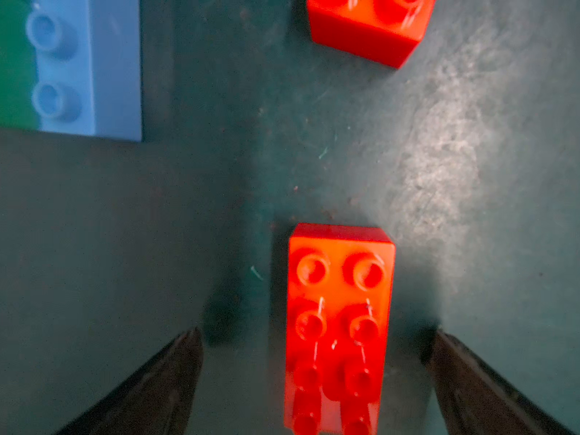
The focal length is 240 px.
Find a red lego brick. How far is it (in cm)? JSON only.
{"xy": [377, 29], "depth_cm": 6.5}
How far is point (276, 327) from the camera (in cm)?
9.5
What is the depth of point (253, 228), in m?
0.090
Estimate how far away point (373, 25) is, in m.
0.064
